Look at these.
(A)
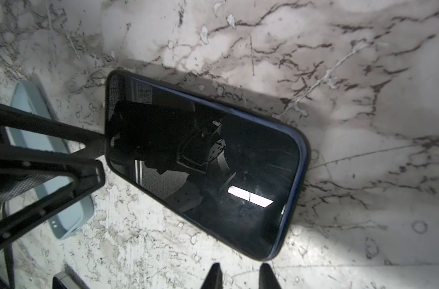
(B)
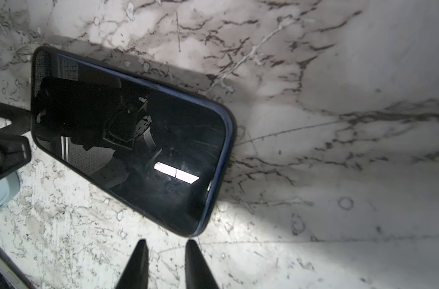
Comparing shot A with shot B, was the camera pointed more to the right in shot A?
no

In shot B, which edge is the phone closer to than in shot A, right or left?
left

